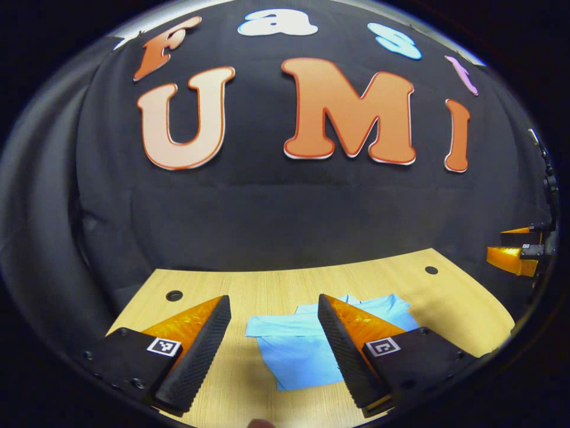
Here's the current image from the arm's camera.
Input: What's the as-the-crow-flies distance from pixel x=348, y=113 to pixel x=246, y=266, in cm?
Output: 58.2
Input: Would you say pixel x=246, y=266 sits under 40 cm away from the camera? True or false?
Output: False.
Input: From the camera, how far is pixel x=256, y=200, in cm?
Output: 47.5
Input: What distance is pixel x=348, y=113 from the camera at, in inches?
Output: 14.8
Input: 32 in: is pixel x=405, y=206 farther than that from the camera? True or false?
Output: False.
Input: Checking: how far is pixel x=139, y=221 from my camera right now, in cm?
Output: 48.4
